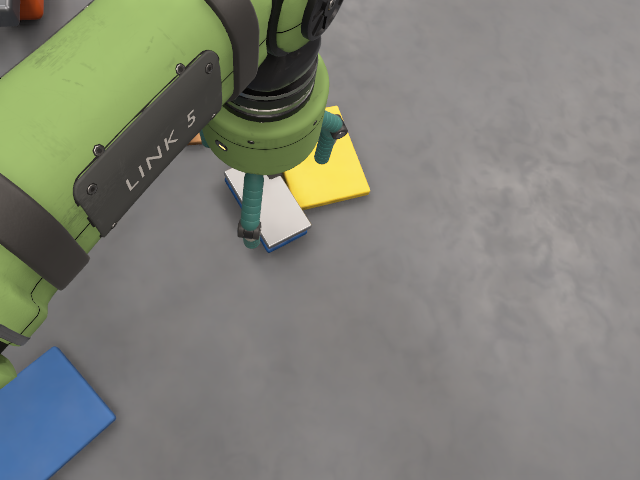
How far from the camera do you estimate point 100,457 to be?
17.63 inches

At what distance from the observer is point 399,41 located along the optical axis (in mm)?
673

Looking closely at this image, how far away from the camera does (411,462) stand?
0.482 metres

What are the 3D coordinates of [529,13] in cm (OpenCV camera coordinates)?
(30.1, -32.5, 72.7)

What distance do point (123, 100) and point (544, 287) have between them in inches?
20.62

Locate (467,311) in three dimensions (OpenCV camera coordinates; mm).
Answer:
(159, 77, 546)

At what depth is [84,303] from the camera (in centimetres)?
49.4

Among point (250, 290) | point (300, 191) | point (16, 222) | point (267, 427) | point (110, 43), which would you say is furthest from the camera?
point (300, 191)

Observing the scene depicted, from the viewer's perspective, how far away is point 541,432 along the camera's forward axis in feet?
1.673

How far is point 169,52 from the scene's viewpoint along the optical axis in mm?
173

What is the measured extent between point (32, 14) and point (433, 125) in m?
0.494

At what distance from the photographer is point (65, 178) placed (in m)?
0.155

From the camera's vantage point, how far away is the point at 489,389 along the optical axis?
1.701 ft

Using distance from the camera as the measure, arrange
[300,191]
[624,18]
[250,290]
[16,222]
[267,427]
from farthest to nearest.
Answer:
[624,18], [300,191], [250,290], [267,427], [16,222]

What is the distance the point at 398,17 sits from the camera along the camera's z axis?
689 mm

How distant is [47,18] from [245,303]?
0.427 meters

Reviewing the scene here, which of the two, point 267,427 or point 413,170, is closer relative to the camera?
point 267,427

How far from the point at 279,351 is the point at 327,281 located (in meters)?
0.089

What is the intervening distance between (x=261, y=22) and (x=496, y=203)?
46.6 centimetres

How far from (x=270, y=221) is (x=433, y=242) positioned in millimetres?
186

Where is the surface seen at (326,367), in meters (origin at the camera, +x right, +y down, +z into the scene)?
(0.006, 0.127, 0.504)

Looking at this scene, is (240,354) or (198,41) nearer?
(198,41)

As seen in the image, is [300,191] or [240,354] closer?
[240,354]
